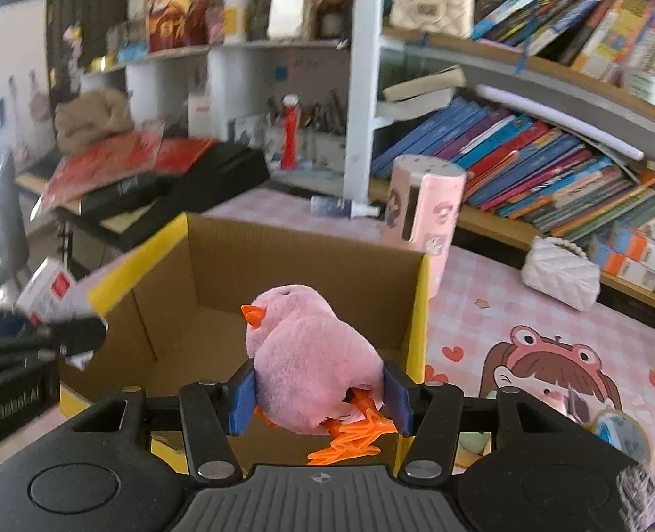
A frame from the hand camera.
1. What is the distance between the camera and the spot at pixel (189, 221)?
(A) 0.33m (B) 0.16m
(A) 0.33m
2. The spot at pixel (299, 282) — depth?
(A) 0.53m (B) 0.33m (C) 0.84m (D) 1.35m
(B) 0.33m
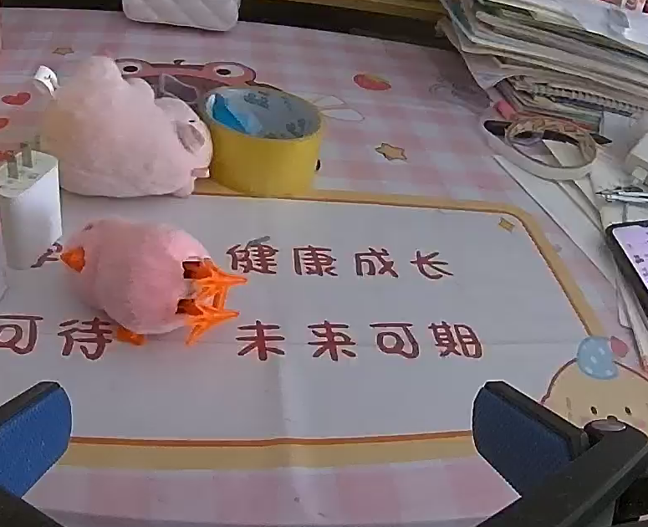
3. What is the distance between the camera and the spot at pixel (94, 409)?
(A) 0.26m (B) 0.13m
(A) 0.26m
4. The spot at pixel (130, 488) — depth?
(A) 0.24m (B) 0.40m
(A) 0.24m
